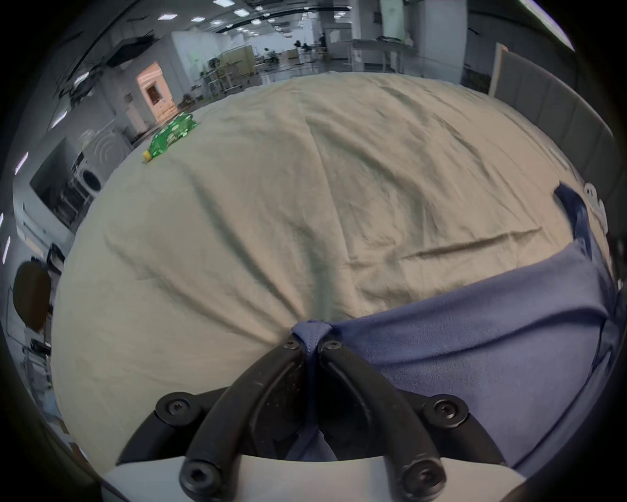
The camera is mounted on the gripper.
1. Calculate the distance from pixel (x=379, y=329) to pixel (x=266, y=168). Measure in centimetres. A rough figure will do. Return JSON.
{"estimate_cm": 17}
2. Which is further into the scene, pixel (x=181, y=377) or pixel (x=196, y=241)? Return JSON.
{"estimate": "pixel (x=196, y=241)"}
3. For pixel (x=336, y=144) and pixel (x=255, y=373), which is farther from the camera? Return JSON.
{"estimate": "pixel (x=336, y=144)"}
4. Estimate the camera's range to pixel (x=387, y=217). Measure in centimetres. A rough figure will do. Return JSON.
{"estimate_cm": 12}
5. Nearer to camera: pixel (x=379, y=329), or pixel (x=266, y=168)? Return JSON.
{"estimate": "pixel (x=379, y=329)"}
